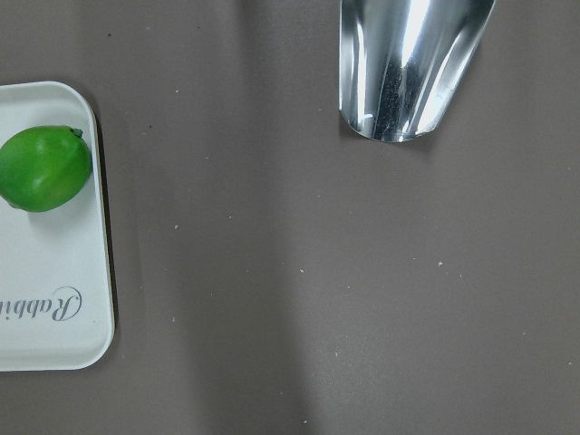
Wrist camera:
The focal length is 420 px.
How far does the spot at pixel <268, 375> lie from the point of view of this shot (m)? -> 0.333 meters
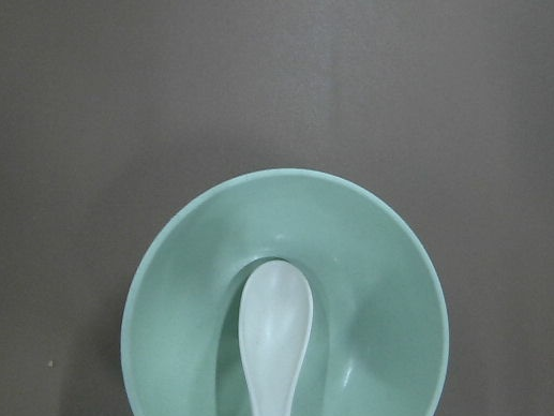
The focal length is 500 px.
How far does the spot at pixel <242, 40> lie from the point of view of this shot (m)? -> 0.274 meters
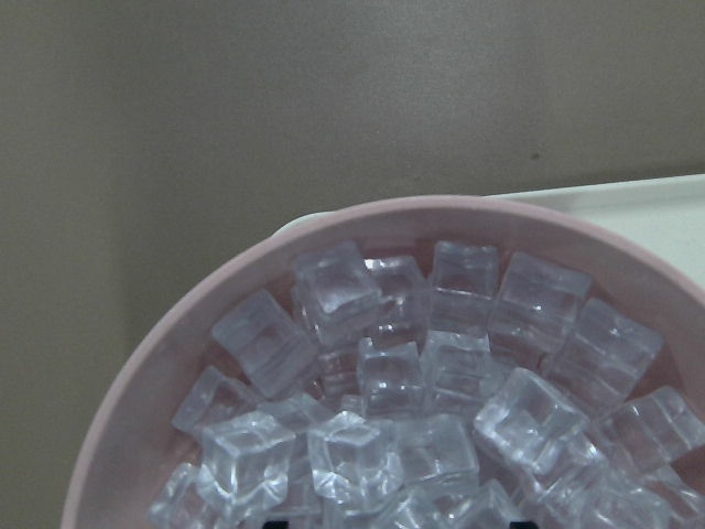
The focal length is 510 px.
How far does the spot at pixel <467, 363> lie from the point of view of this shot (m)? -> 0.169 meters
